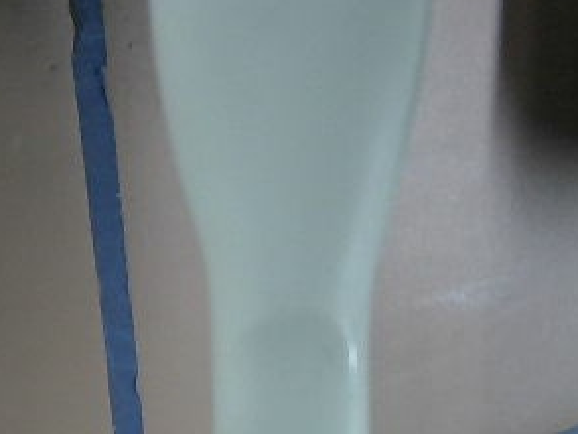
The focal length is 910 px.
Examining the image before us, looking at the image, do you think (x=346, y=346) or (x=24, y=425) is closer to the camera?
(x=346, y=346)

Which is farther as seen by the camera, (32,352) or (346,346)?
(32,352)

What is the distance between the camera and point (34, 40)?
9.55 inches

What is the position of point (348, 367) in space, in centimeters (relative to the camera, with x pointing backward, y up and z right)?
(-14.4, -2.4, 0.9)

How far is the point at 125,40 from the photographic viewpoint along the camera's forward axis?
256mm

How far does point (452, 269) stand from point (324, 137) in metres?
0.22

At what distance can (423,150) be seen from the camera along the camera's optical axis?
325mm

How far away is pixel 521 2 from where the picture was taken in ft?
1.08

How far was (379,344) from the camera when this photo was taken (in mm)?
342

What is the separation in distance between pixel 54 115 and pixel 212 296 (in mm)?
120

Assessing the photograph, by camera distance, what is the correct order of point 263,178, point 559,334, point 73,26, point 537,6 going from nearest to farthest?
point 263,178, point 73,26, point 537,6, point 559,334

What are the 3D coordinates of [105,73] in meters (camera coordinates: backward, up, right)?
(-0.256, 0.040, -0.051)

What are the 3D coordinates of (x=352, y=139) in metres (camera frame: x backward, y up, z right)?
(-0.144, 0.012, 0.010)

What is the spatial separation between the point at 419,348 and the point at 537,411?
84mm

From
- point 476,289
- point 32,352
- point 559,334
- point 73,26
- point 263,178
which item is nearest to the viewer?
point 263,178

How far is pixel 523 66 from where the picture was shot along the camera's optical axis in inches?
13.33

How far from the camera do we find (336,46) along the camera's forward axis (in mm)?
141

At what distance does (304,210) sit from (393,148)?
0.02 meters

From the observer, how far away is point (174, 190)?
278 millimetres

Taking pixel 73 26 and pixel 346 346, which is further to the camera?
pixel 73 26

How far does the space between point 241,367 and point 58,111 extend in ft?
0.44

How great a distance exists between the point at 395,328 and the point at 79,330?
0.12m

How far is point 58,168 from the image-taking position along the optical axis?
256 millimetres
